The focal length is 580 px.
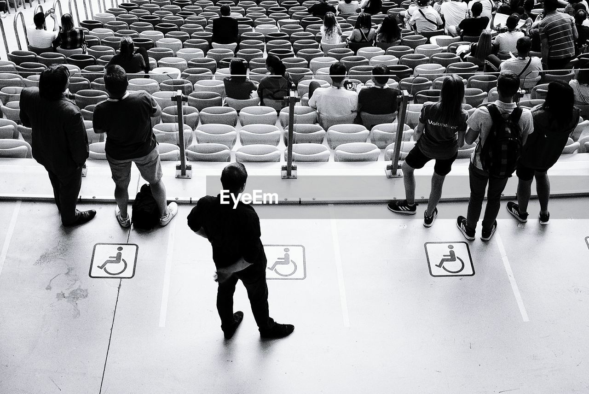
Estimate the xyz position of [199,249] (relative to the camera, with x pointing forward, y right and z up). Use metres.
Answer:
(4.68, -0.77, -0.42)

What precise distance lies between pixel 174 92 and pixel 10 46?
7.33 metres

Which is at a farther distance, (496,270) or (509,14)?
(509,14)

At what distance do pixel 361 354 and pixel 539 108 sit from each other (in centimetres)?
237

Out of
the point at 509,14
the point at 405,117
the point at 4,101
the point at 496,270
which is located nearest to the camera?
the point at 496,270

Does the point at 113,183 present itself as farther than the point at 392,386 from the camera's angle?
Yes

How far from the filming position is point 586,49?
28.7 ft

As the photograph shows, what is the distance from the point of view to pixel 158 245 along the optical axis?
4.70m

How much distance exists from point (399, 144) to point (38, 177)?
132 inches

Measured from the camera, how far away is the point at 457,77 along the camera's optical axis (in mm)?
4195

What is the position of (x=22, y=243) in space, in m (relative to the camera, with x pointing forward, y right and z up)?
(4.64, -2.18, -0.37)

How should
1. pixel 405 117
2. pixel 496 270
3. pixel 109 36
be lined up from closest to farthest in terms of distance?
pixel 496 270 < pixel 405 117 < pixel 109 36

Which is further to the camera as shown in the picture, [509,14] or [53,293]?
[509,14]

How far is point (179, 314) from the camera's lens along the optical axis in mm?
4148

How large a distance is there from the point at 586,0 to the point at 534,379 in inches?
466

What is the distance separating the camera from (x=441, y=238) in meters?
4.86

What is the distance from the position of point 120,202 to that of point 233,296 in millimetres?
1421

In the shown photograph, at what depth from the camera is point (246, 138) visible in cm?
570

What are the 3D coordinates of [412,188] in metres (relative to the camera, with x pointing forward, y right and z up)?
(4.93, 1.01, 0.07)

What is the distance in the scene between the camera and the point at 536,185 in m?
5.03

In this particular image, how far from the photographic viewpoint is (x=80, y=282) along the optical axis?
4344 mm

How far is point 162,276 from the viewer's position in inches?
175

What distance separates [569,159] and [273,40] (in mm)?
5107
